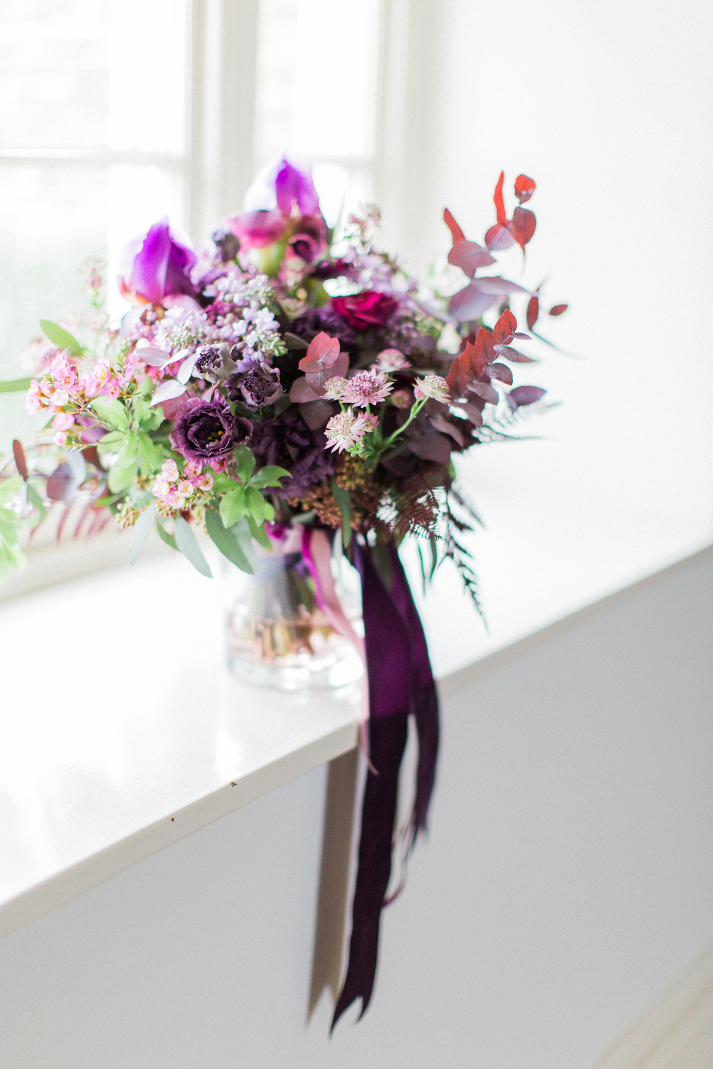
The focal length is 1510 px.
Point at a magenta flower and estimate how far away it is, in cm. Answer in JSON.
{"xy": [281, 212], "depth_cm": 115.5}
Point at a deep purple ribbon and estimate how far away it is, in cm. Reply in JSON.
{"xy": [387, 753], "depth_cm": 120.7}
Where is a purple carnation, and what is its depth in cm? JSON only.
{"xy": [293, 451], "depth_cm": 108.3}
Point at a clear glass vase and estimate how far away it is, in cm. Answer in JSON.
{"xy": [290, 620], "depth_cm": 123.0}
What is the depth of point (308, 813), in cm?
122.4
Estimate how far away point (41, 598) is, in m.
1.428
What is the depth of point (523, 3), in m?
1.630
